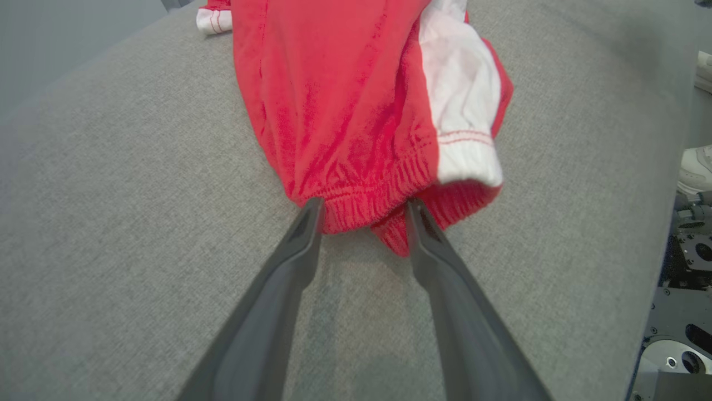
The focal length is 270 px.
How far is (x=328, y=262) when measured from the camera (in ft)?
0.435

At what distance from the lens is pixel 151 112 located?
18.4cm

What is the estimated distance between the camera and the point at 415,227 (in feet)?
0.296

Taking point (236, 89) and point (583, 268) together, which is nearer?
point (583, 268)

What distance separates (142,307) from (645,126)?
0.332 meters

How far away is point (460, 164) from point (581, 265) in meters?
0.110

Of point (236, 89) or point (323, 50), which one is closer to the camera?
point (323, 50)

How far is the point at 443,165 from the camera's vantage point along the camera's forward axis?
90 mm

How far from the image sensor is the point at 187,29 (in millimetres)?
243

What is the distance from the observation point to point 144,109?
0.187 meters

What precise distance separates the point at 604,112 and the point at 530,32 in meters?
0.091

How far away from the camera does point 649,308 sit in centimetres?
13.2

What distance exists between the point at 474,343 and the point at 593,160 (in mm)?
174

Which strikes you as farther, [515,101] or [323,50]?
[515,101]

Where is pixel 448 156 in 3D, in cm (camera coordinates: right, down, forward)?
(3.1, -1.2, 9.0)

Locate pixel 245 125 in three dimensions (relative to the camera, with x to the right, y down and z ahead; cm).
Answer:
(-7.1, -4.3, 17.4)

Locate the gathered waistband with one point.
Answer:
(367, 208)

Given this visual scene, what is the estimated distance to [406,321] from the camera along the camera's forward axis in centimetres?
12.3
